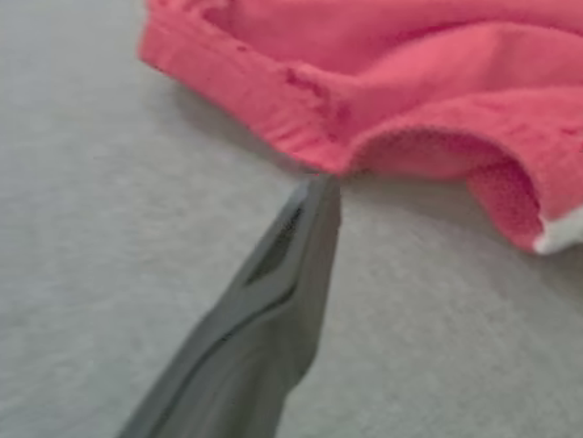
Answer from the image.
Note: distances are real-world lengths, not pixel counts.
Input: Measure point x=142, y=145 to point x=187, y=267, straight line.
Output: about 5.9 centimeters
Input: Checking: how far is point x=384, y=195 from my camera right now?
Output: about 20.9 centimeters
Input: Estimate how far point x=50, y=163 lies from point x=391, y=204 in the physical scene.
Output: about 10.9 centimeters
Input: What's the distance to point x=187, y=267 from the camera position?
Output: about 19.2 centimeters
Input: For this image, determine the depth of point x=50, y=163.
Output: about 22.8 centimeters
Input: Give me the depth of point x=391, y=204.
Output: about 20.5 centimeters
